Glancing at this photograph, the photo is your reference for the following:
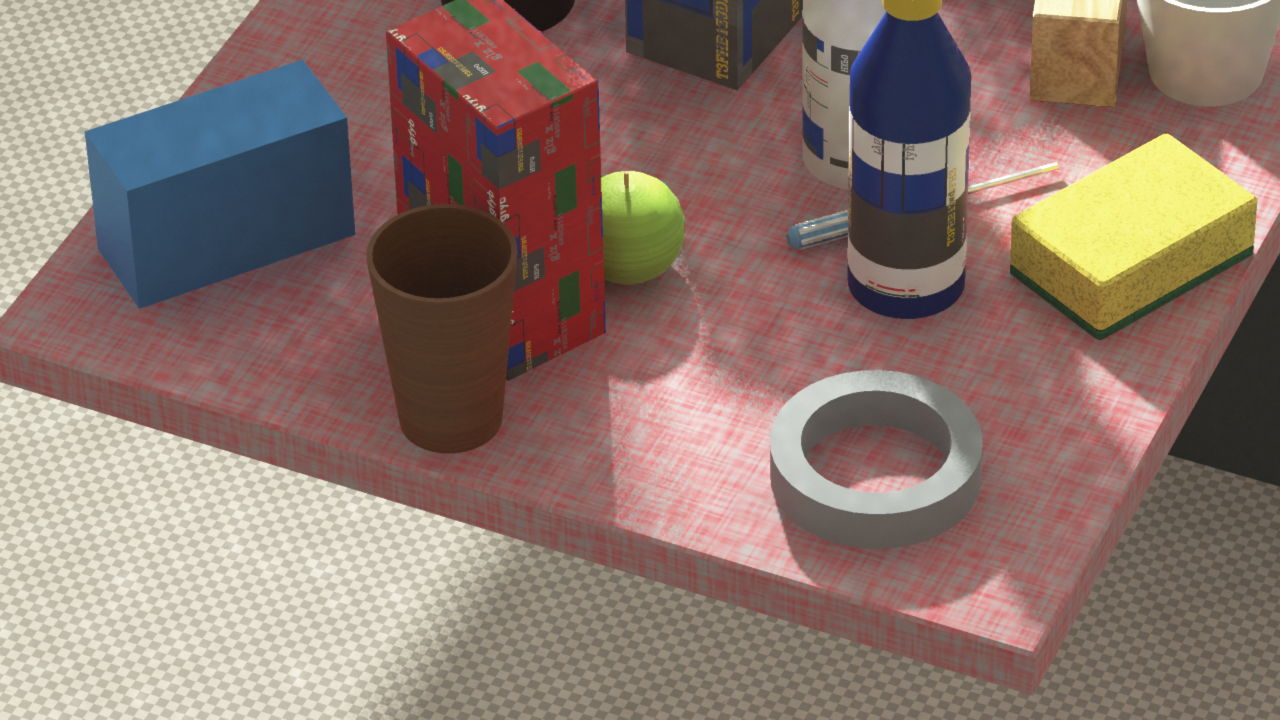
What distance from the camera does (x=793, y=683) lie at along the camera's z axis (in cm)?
378.3

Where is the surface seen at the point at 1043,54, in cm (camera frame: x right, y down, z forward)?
(22.0, -16.6, 289.8)

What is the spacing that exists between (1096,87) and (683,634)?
1001mm

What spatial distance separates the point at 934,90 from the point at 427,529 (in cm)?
127.7

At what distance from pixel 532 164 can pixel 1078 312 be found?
30.8cm

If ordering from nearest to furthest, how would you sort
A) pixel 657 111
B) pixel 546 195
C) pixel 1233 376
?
1. pixel 546 195
2. pixel 657 111
3. pixel 1233 376

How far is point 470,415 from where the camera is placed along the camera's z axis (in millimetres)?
2700

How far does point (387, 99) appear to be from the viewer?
9.624 feet

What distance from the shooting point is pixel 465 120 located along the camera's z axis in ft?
8.762

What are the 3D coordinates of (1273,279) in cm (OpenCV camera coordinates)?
(45.2, -5.7, 380.2)

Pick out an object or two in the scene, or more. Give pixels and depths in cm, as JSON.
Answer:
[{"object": "box", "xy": [507, 158], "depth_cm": 266.2}]

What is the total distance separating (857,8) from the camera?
2.791 m

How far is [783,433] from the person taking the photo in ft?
8.823

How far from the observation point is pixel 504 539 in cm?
389.9

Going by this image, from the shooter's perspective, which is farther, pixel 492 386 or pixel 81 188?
pixel 81 188

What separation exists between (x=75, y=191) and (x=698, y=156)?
1397 millimetres

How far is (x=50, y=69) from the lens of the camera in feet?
14.175

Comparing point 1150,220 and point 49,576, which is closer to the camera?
point 1150,220
